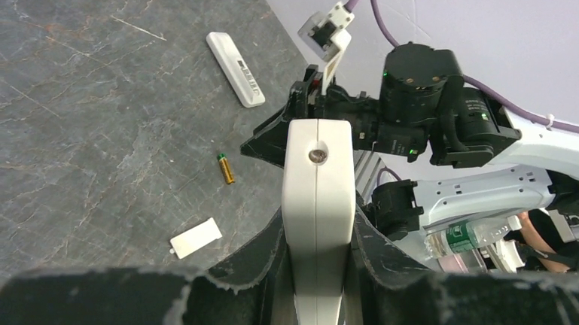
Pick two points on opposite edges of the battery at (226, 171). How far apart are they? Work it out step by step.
True span ≈ 4.1 cm
Edge pixels: (220, 154), (231, 182)
Span in the image = √((231 - 220)² + (182 - 154)²) = 30 px
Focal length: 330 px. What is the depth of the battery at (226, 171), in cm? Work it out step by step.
Distance = focal length · true span / span in the image = 330 · 4.1 / 30 = 45.1 cm
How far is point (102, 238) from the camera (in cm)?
29.7
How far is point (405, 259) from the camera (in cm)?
8.1
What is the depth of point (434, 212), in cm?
49.7
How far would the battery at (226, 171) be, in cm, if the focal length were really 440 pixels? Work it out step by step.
Distance = focal length · true span / span in the image = 440 · 4.1 / 30 = 60.1 cm
